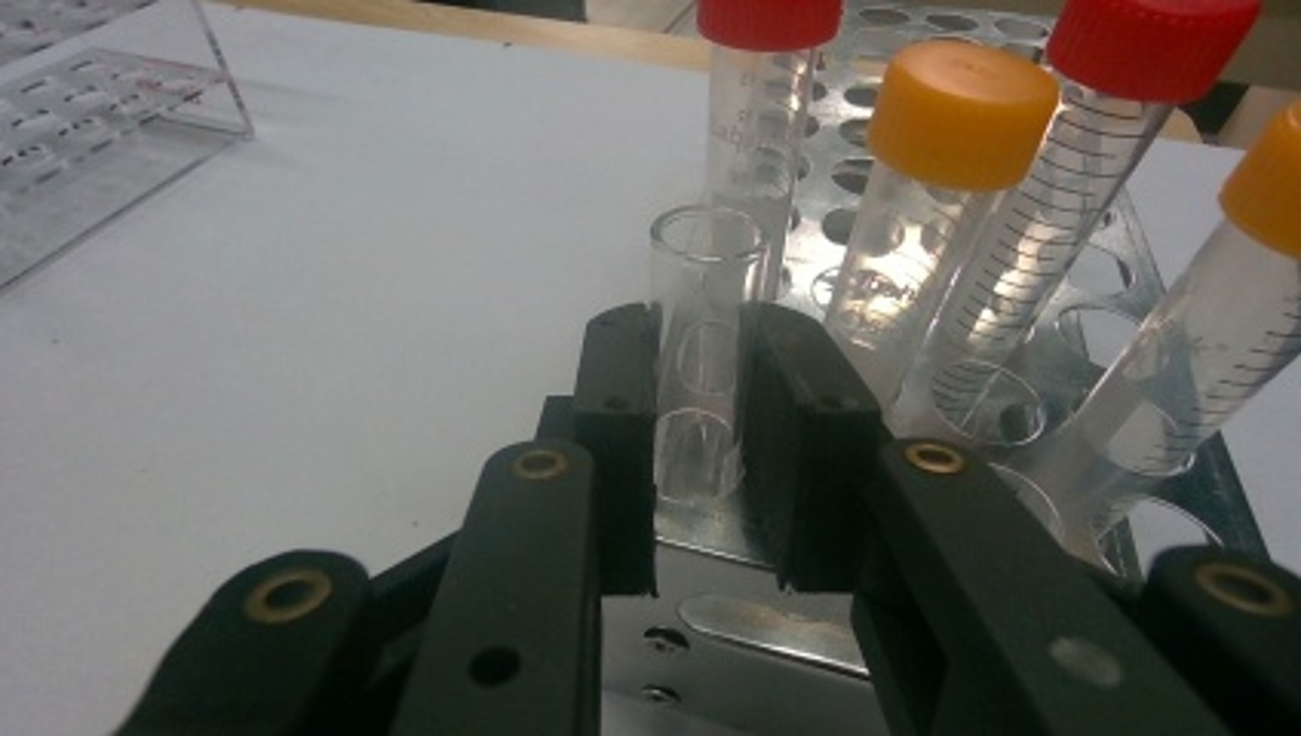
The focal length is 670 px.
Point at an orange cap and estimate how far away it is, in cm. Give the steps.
Pixel: (968, 99)
Opposite edges: (882, 94), (1041, 138)
Size in the image = √((1041 − 882)² + (138 − 94)²) = 165 px
Actual size ≈ 2.0 cm
Depth = focal length × actual size / size in the image = 670 × 2.0 / 165 = 8.1 cm
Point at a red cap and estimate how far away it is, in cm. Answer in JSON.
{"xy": [1146, 50], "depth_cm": 8.2}
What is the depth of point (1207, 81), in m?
0.085
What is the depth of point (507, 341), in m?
0.230
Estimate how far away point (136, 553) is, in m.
0.174
